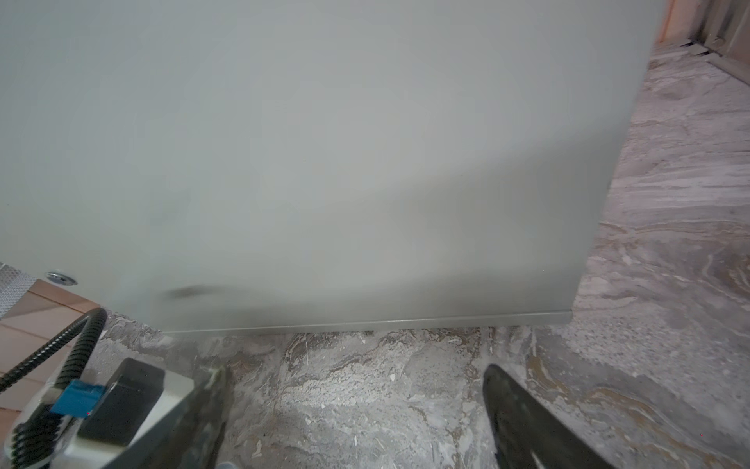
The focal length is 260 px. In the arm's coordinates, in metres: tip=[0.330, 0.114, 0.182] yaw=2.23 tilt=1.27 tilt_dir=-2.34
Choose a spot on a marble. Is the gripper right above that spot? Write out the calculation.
Marble: pixel (639, 373)
Spot straight below the gripper: (448, 443)
Error right in the picture ≈ 0.139 m
Error up in the picture ≈ 0.028 m
Picture right, in the arm's axes = (cos(yaw), sin(yaw)) = (cos(2.23), sin(2.23)) = (-0.612, 0.790)
Picture up, in the arm's axes = (-sin(yaw), cos(yaw)) = (-0.790, -0.612)
Move = error right × picture right + error up × picture up = 0.139 × (-0.612, 0.790) + 0.028 × (-0.790, -0.612) = (-0.107, 0.093) m
New position = tip + move = (0.330, 0.114) + (-0.107, 0.093) = (0.223, 0.207) m
Length of the move = √((-0.107)² + 0.093²) = 0.142 m
Lined up (within 0.02 m)? 0.142 ≥ 0.02, so no
